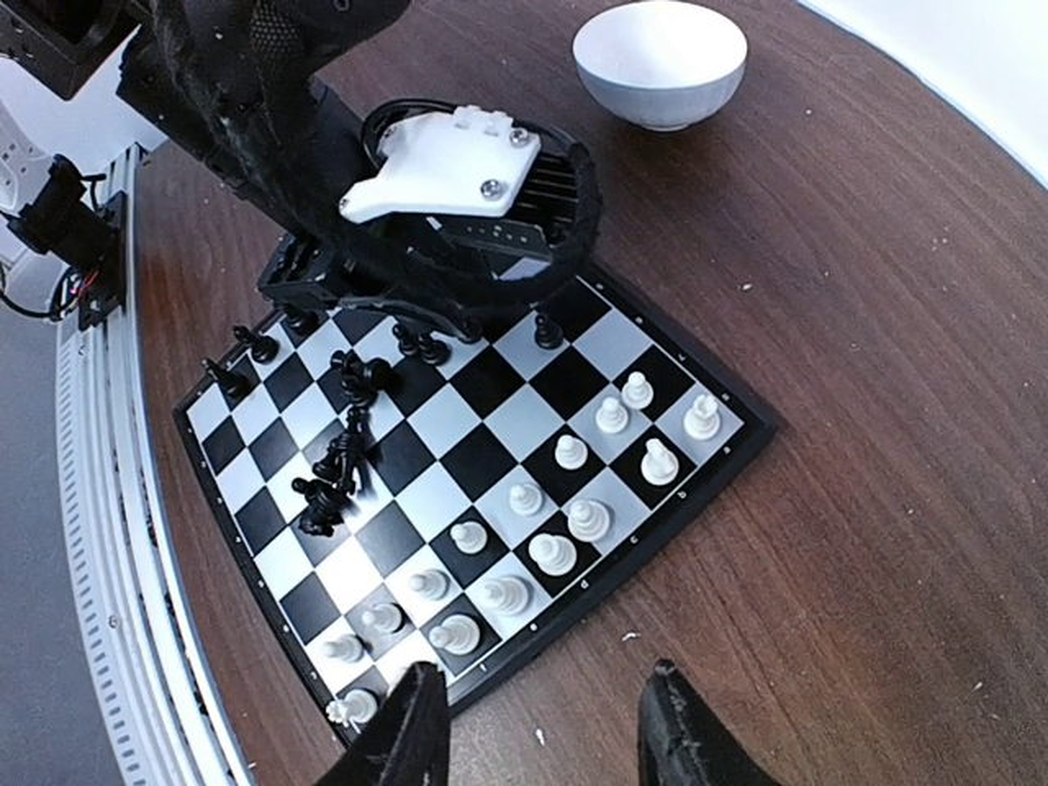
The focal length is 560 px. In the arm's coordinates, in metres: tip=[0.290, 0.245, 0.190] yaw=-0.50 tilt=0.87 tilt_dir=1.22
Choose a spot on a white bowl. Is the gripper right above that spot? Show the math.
White bowl: at (660, 61)
Going straight down, the gripper lands at: (606, 652)
Gap right in the picture: about 0.075 m
Gap up in the picture: about 0.394 m
Picture right, in the arm's axes = (cos(yaw), sin(yaw)) = (cos(-0.50), sin(-0.50)) = (0.878, -0.479)
Picture up, in the arm's axes = (-sin(yaw), cos(yaw)) = (0.479, 0.878)
Move = gap right * picture right + gap up * picture up = 0.075 * (0.878, -0.479) + 0.394 * (0.479, 0.878) = (0.255, 0.310) m
Goal = tip + move = (0.290, 0.245) + (0.255, 0.310) = (0.545, 0.555) m
Length of the move = sqrt(0.255^2 + 0.310^2) = 0.401 m
Lined up (within 0.02 m)? 0.401 >= 0.02, so no
